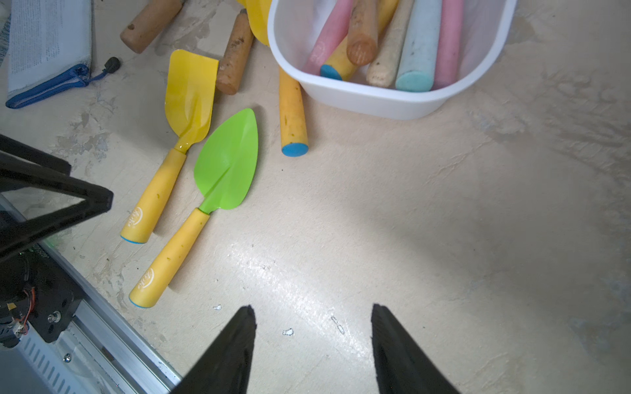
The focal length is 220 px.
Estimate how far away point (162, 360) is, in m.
0.25
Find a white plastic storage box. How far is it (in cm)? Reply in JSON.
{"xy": [296, 21], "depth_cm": 19.8}
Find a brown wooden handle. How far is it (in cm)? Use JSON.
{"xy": [141, 32], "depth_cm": 25.3}
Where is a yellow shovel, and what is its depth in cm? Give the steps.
Pixel: (189, 97)
Opposite edges: (148, 239), (200, 56)
Size in pixels = √((200 − 148)² + (239 − 56)²) = 190 px
True size ≈ 19.6 cm
Depth = focal length × true size ÷ size in pixels = 220 × 19.6 ÷ 190 = 22.7 cm
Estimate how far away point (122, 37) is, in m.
0.25
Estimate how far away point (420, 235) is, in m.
0.20
